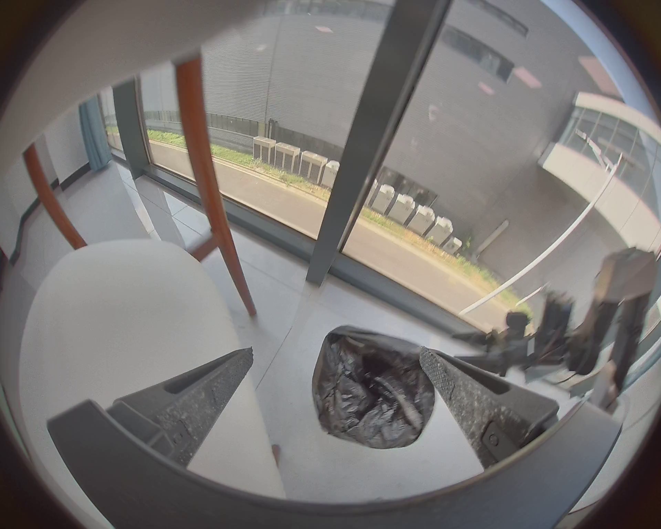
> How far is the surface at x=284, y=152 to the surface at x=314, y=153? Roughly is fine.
about 12 centimetres
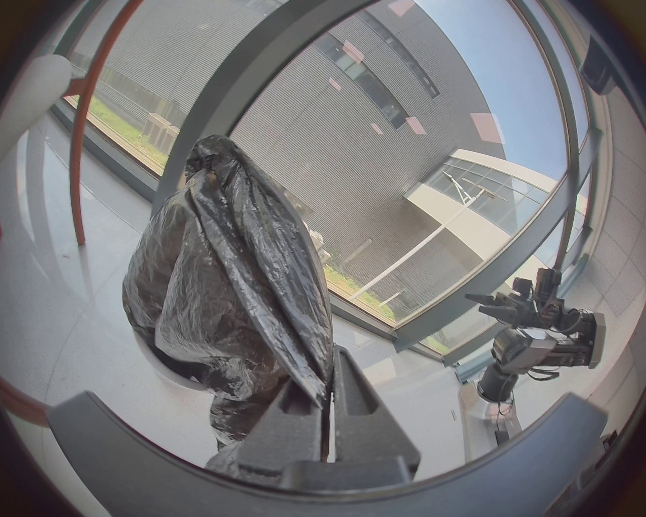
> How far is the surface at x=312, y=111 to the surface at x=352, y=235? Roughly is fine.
about 49 centimetres
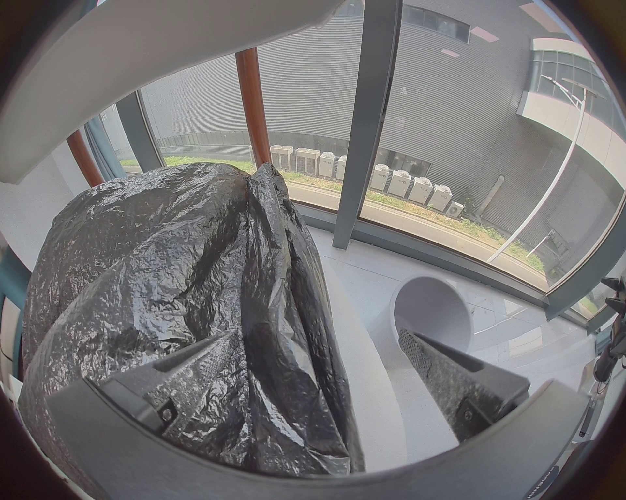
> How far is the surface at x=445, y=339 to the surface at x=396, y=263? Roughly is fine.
about 38 centimetres
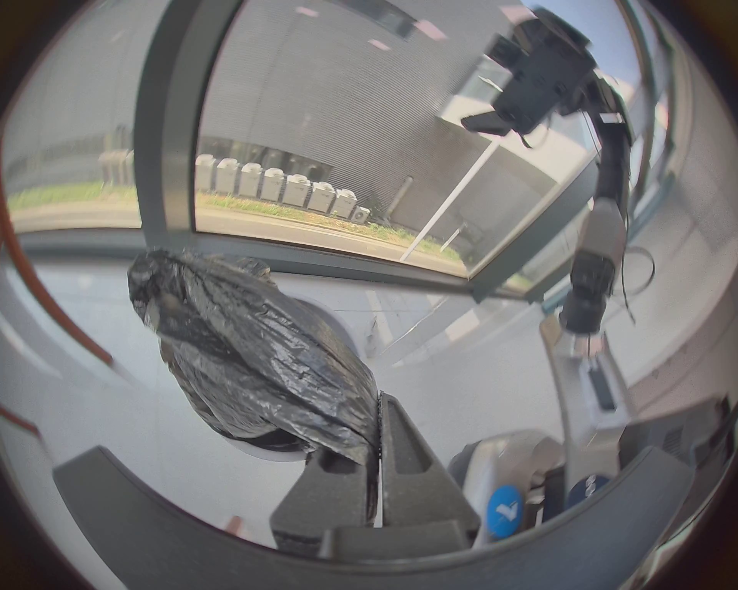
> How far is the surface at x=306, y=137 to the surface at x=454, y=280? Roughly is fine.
about 99 centimetres
